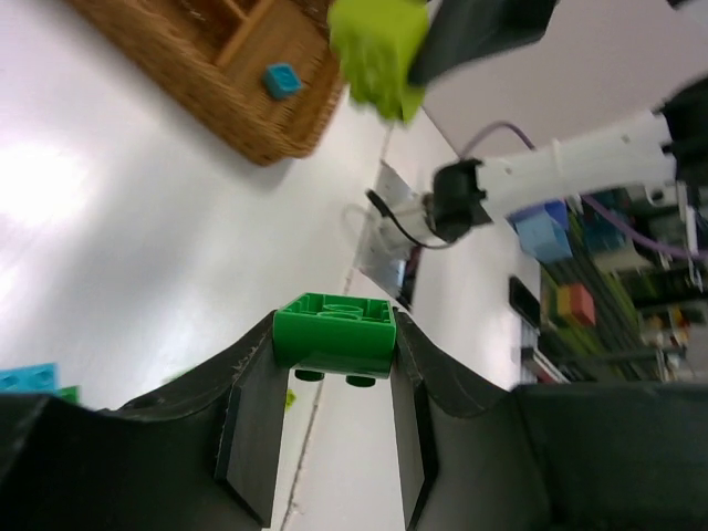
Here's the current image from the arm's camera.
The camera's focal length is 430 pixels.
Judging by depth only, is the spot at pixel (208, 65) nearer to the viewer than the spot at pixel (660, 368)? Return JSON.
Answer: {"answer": true}
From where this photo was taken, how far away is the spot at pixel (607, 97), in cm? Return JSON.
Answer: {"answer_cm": 72.8}
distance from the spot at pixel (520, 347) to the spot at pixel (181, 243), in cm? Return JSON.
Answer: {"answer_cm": 74.6}
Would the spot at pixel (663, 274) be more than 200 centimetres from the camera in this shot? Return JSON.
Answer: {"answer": true}
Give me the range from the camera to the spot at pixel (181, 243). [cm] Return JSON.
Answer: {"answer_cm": 40.0}
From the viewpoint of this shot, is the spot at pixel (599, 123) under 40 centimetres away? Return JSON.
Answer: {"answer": false}
